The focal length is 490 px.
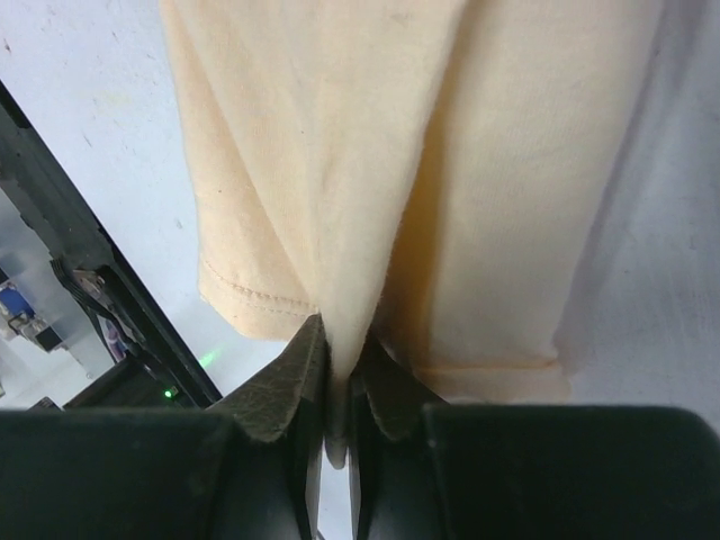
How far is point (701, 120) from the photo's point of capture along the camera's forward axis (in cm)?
6.8

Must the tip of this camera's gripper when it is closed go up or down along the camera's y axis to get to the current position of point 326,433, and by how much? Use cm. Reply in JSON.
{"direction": "down", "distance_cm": 2.0}

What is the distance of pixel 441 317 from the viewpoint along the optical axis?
0.370 feet

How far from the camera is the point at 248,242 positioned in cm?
15.6

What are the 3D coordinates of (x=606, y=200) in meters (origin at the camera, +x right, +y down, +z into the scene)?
(0.041, -0.012, 0.082)

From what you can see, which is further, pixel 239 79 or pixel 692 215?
pixel 239 79

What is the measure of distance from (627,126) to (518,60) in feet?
0.062

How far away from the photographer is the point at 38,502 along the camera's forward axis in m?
0.029

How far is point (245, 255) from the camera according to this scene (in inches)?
6.19

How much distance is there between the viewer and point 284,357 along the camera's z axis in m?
0.108

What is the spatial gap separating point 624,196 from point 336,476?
0.233 metres

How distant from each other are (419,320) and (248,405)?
0.048 meters

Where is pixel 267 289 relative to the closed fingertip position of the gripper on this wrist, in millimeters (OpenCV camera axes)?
(-22, -12, 8)

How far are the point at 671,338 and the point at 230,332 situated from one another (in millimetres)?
189

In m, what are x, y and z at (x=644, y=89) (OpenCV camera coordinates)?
(0.040, -0.025, 0.070)

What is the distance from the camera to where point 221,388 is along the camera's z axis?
1.008ft

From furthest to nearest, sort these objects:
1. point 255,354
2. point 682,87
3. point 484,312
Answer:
point 255,354 → point 484,312 → point 682,87

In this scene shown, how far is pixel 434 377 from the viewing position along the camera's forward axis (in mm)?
115

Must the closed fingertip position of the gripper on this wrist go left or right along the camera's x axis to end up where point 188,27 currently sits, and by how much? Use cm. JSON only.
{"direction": "left", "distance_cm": 3.5}

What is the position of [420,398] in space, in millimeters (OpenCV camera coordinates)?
(10, 22, 85)

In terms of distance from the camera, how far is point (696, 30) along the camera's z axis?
62 millimetres

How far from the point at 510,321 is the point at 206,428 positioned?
0.085m

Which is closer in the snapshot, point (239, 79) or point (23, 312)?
point (239, 79)

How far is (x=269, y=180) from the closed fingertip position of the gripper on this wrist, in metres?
0.048

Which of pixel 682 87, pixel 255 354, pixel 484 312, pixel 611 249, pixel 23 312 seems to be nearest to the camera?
pixel 682 87

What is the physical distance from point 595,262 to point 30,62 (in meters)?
0.223
